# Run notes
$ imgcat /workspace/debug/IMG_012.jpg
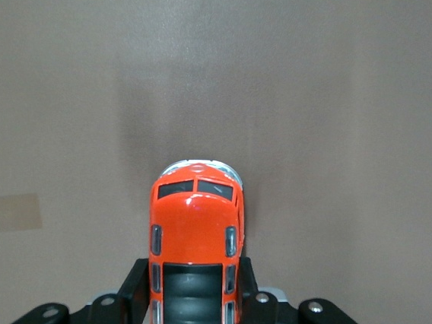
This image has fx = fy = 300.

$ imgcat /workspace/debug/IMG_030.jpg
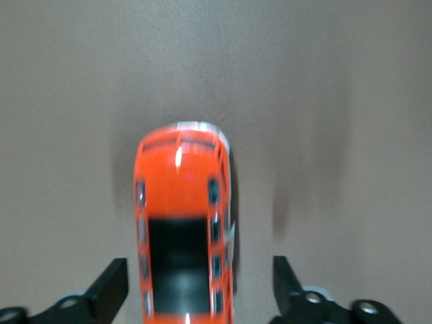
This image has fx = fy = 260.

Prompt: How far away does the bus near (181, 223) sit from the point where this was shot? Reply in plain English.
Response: It's about 13.7 cm away.

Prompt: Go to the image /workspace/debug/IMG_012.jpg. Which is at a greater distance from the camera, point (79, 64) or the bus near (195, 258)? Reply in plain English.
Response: That would be point (79, 64).

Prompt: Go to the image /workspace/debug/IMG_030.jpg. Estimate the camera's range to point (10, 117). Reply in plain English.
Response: The camera is 16.9 cm from point (10, 117).

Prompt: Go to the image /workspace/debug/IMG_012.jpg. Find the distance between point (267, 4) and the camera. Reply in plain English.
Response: Maybe 17.2 cm.

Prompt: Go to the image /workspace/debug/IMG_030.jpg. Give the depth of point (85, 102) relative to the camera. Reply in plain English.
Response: 16.7 cm or so.

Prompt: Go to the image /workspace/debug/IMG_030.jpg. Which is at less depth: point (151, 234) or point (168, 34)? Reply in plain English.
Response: Point (151, 234) is closest.

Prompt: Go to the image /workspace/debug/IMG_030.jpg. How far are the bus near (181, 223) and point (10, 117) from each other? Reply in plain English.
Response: Estimated: 13.6 cm.

